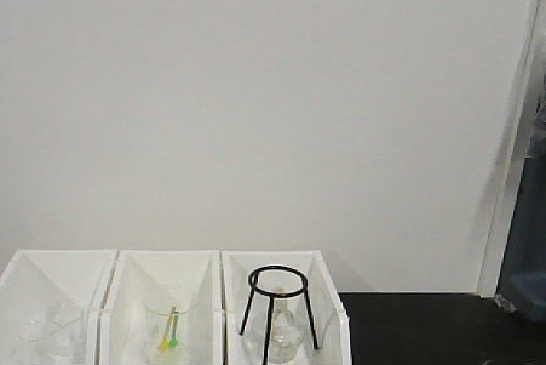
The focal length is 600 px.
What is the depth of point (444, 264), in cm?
101.4
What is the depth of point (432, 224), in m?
0.981
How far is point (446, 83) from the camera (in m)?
0.888
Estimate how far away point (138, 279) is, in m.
0.934
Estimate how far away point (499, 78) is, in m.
0.882
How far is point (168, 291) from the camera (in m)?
0.938
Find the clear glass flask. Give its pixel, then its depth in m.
(283, 324), 0.851 m
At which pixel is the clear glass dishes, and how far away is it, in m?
(55, 338), 0.863 m
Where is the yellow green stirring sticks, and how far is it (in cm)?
(170, 340), 85.6 cm
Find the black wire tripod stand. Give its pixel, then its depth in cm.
(253, 286), 93.3 cm
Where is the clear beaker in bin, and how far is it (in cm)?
(167, 337), 86.1 cm
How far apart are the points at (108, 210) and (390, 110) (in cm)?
46.6
